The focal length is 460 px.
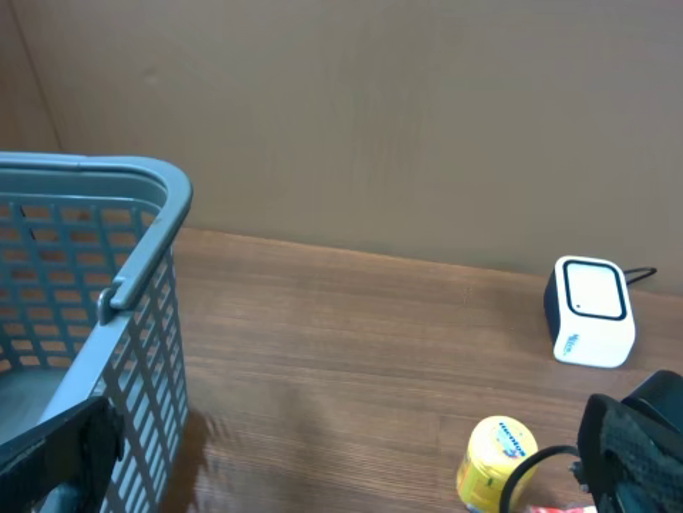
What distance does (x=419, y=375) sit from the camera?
1.838 feet

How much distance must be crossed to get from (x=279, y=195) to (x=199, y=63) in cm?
21.9

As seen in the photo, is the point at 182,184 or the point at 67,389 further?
the point at 182,184

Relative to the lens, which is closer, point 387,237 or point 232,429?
point 232,429

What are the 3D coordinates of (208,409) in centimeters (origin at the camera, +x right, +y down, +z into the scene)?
(-14.8, 17.1, 51.6)

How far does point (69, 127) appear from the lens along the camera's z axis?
0.727m

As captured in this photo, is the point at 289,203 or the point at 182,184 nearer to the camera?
the point at 182,184

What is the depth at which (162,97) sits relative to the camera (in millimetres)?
667

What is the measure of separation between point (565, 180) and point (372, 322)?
332 millimetres

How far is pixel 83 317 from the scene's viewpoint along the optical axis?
47.1 centimetres

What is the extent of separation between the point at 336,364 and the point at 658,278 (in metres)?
0.516

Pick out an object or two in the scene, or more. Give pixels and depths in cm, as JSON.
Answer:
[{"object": "yellow cylindrical tub", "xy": [495, 459], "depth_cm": 37.9}]

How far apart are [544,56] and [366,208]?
316 millimetres

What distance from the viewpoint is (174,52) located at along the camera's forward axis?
0.623 m

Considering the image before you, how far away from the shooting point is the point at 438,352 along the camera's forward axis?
0.589 meters

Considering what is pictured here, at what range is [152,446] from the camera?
35.9cm

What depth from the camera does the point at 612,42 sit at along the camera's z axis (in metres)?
0.520

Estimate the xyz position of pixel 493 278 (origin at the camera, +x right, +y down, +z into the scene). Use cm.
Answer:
(23.4, 3.4, 70.8)
